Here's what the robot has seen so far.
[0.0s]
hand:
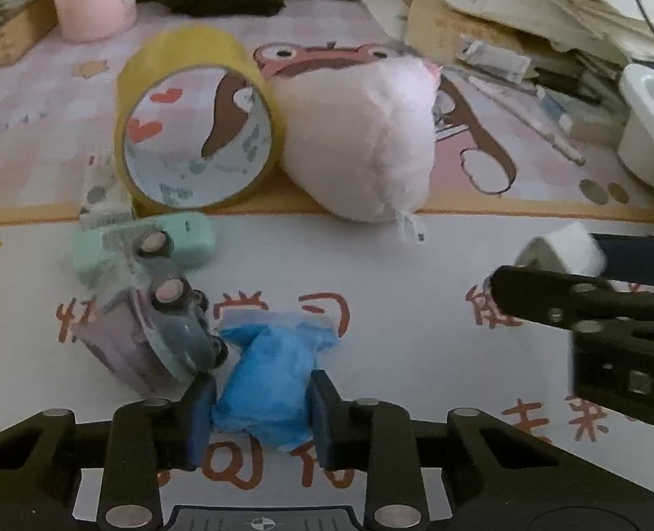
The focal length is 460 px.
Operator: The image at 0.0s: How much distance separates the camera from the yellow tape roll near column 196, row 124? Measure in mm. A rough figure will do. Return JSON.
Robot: {"value_mm": 288}
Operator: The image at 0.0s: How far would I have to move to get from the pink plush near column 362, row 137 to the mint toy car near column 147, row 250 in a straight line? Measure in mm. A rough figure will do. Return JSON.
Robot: {"value_mm": 101}
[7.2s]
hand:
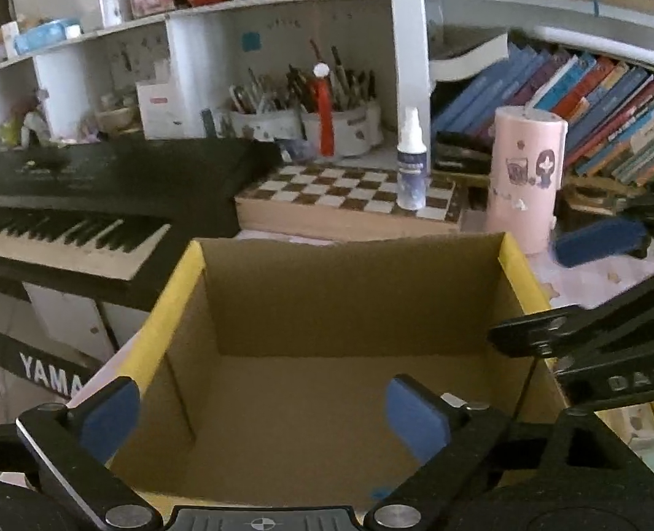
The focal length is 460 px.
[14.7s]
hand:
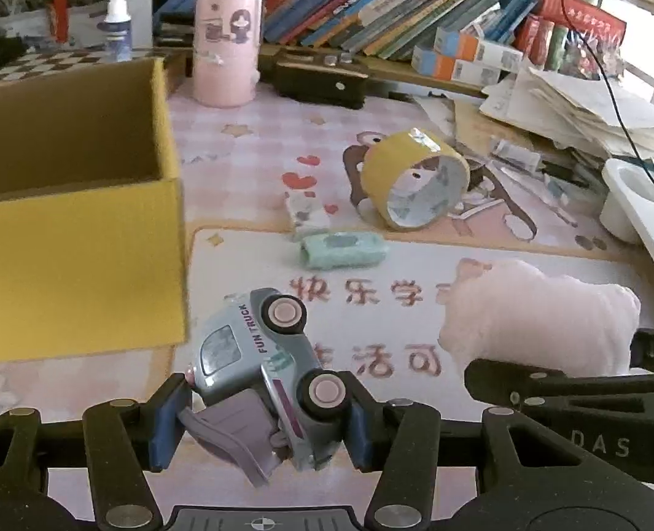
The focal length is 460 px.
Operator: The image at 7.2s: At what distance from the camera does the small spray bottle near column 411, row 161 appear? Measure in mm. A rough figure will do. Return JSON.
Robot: {"value_mm": 489}
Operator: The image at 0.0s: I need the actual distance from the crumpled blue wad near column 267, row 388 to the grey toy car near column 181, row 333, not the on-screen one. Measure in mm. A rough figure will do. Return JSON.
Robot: {"value_mm": 35}
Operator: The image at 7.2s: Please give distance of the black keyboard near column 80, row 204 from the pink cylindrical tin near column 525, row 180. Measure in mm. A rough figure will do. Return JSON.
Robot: {"value_mm": 637}
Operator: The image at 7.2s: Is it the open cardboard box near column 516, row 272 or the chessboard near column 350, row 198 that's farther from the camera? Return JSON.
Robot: {"value": "chessboard"}
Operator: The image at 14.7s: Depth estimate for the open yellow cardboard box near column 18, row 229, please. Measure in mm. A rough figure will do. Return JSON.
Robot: {"value_mm": 177}
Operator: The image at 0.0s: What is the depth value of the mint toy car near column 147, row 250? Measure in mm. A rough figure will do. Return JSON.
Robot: {"value_mm": 164}
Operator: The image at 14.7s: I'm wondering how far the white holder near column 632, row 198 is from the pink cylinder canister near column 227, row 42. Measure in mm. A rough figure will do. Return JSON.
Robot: {"value_mm": 503}
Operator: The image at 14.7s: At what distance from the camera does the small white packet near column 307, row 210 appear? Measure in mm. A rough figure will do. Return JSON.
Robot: {"value_mm": 376}
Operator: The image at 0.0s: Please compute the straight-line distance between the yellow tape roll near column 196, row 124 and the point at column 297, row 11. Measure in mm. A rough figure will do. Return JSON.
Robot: {"value_mm": 240}
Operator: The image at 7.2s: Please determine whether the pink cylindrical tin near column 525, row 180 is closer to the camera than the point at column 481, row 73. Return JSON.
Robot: {"value": true}
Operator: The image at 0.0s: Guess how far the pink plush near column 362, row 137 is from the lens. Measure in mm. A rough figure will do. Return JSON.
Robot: {"value_mm": 192}
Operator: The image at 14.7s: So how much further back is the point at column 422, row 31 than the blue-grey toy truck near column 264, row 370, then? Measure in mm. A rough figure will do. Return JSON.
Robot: {"value_mm": 562}
